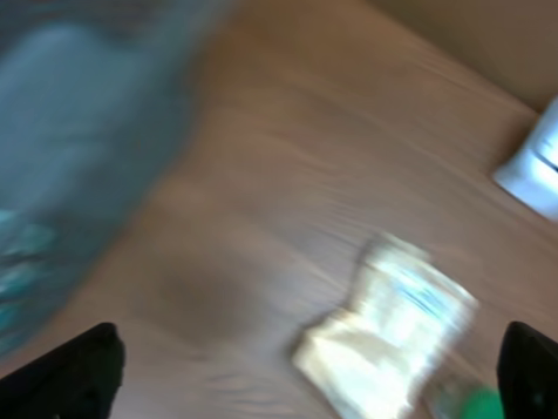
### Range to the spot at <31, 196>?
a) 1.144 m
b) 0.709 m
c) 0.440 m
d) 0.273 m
c

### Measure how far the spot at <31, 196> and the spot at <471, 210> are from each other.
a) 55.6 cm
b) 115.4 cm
a

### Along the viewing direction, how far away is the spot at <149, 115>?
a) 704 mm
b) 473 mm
b

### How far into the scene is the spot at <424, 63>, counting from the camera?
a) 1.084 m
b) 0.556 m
b

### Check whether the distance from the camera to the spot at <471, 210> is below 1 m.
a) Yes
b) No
a

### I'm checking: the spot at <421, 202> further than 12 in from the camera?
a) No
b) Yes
b

